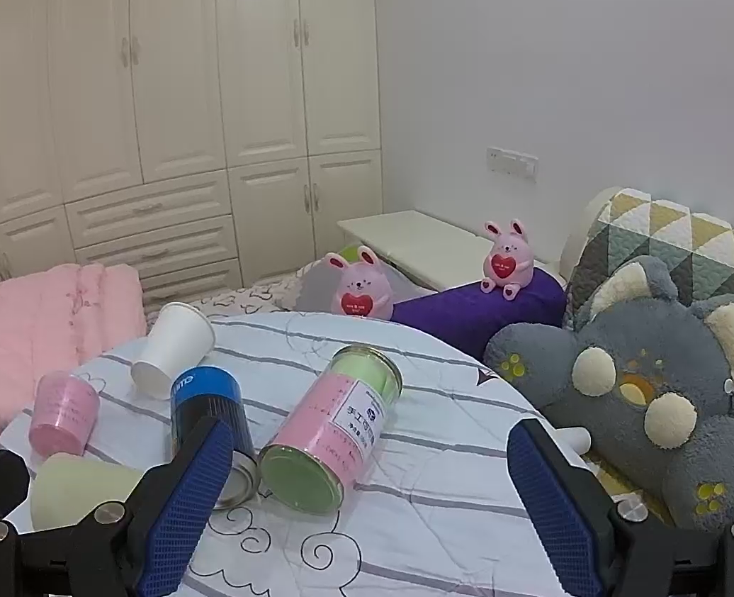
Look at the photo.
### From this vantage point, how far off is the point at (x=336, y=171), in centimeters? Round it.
211 centimeters

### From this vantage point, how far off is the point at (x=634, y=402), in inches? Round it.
25 inches

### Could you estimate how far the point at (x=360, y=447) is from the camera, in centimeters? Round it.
29 centimeters

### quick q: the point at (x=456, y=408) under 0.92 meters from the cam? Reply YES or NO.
YES

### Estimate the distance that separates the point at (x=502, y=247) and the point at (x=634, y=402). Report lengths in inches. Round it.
17 inches

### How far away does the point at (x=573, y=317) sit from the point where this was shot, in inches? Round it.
36 inches

